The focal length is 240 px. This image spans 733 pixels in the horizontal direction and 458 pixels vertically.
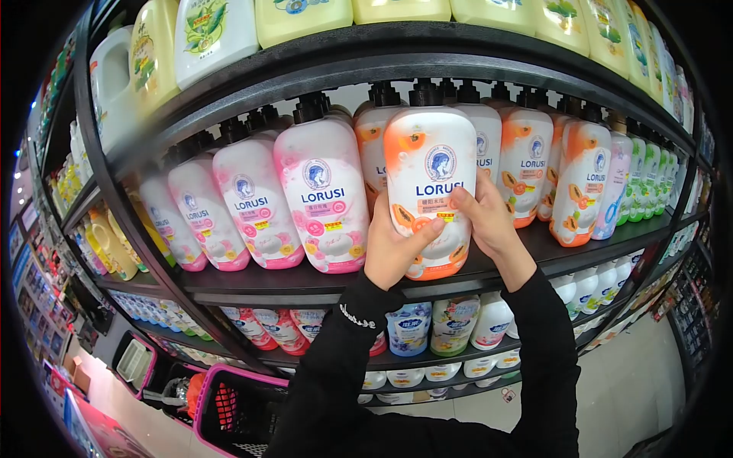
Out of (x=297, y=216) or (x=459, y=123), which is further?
(x=297, y=216)

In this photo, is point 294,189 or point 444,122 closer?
point 444,122

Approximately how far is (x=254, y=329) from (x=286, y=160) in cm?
47.9

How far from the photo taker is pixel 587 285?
1.377ft

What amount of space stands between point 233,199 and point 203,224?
8.9cm

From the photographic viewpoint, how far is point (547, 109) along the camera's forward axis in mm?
261

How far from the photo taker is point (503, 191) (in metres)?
0.337

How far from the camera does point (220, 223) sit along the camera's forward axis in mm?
326

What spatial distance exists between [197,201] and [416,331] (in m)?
0.490

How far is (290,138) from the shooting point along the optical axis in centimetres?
24.1

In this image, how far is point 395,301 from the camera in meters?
0.313

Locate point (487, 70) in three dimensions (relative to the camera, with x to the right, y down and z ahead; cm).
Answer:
(10.4, -14.2, 15.0)

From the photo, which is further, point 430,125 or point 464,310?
point 464,310

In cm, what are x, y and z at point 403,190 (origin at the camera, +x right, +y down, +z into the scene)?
(3.6, -4.5, 24.2)

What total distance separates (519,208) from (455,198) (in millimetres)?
199

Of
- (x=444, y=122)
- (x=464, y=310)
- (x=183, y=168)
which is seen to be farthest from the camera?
(x=464, y=310)

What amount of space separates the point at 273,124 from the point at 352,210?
202mm

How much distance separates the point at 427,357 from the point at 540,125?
1.935 feet

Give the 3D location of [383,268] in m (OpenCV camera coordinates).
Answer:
(0.017, 0.041, 0.268)

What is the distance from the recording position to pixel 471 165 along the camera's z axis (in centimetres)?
22.7

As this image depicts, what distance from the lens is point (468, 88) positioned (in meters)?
0.261

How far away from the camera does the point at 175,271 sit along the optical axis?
0.395m

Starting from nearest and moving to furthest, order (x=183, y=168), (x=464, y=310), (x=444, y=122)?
(x=444, y=122) → (x=183, y=168) → (x=464, y=310)
